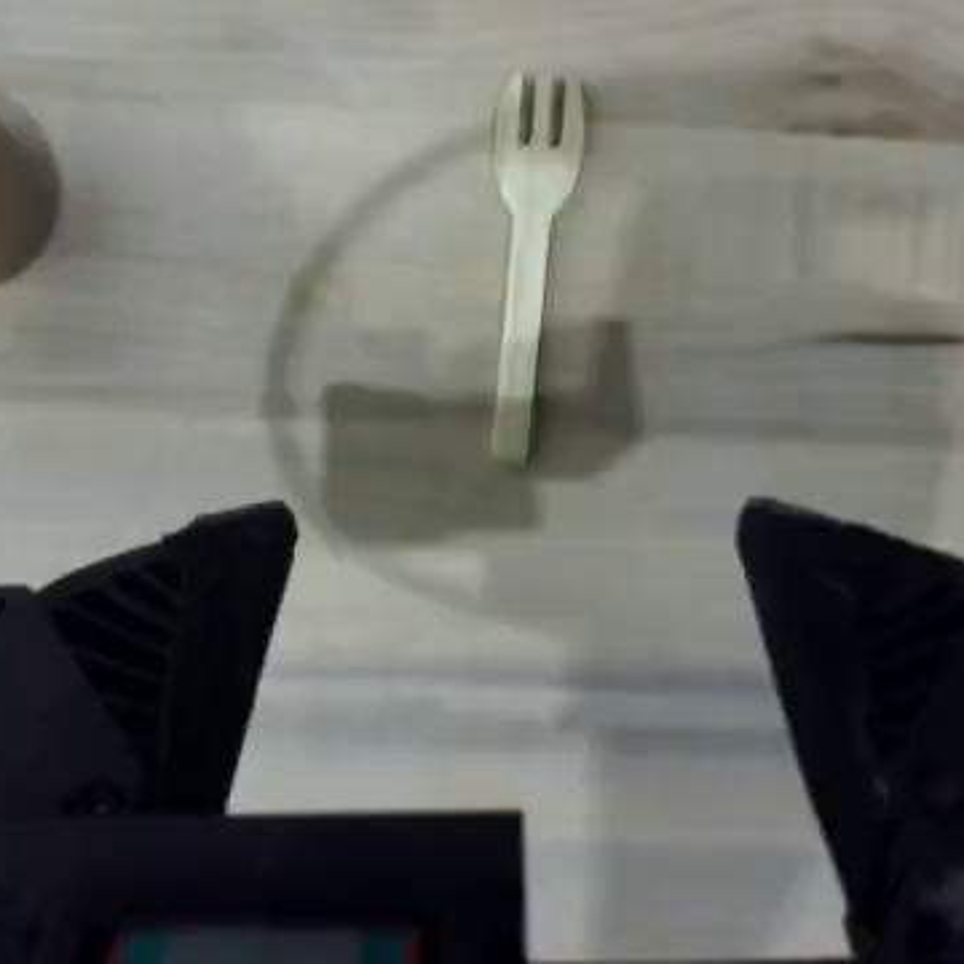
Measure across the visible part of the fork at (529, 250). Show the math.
Actual size ≈ 11.3 cm
Endpoints: (511, 462), (544, 75)
Size in the image = √((544 − 511)² + (462 − 75)²) = 388 px
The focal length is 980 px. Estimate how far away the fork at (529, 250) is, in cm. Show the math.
Distance from the camera = focal length × actual size / size in the image = 980 × 11.3 / 388 = 28.5 cm
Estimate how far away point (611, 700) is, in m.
0.33
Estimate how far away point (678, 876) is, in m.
0.35
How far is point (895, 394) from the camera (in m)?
0.30
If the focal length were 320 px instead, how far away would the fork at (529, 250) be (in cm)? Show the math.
Distance from the camera = focal length × actual size / size in the image = 320 × 11.3 / 388 = 9.3 cm
